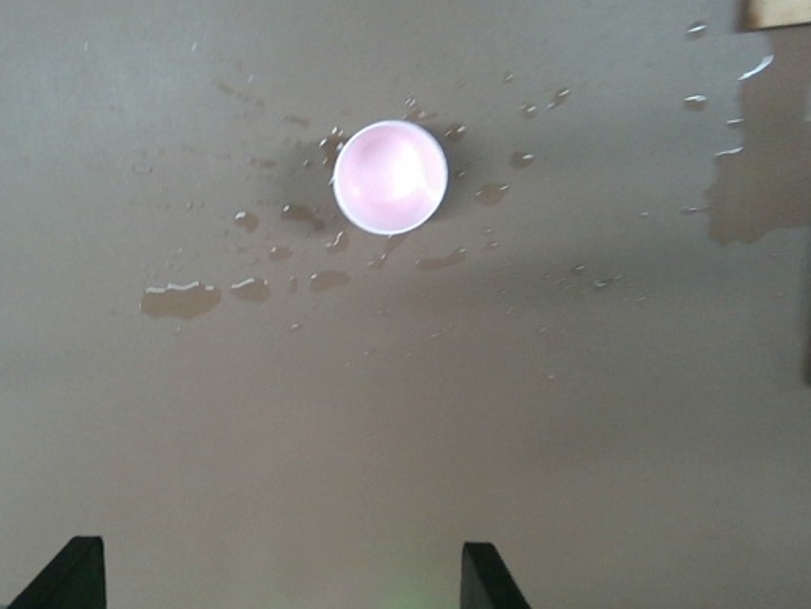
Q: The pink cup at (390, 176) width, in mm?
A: Close to 79 millimeters.
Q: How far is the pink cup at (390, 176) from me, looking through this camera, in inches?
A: 17.3 inches or so.
